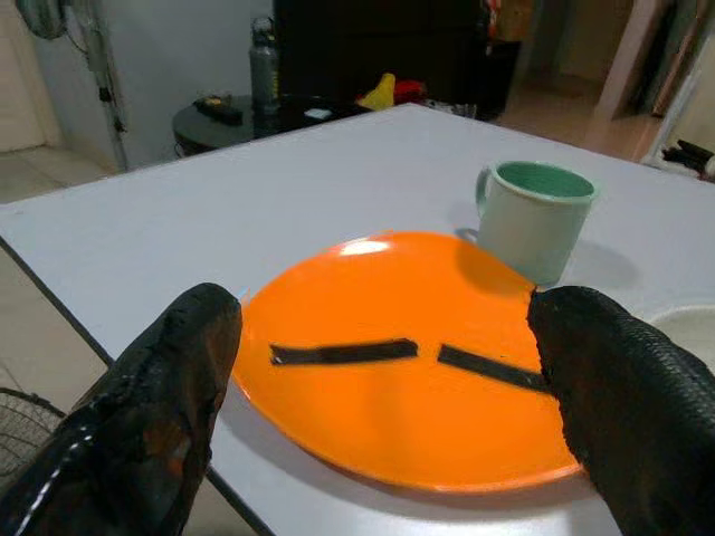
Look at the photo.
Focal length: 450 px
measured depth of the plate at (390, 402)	25.8 cm
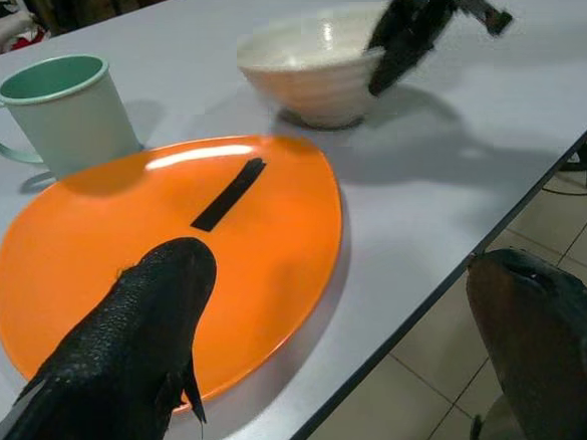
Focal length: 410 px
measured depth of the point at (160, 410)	7.0 cm
